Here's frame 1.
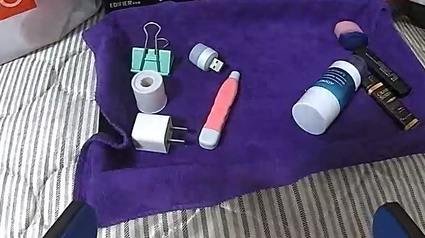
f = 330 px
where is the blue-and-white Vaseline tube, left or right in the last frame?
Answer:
Right.
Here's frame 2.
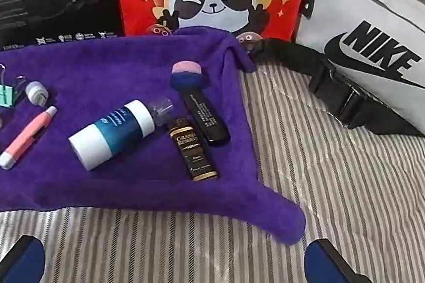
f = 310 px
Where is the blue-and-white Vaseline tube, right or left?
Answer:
Left.
